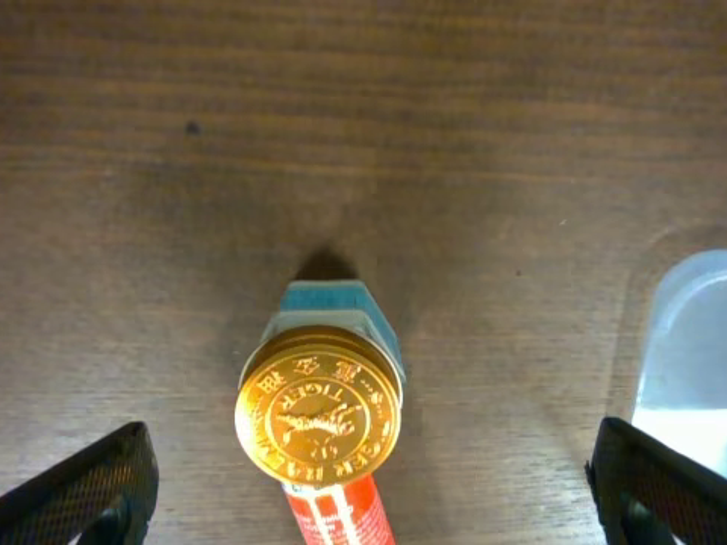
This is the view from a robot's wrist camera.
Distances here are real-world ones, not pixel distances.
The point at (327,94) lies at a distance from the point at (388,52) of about 0.022 meters.
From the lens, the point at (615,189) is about 0.160 meters away.
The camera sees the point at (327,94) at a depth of 0.152 meters.
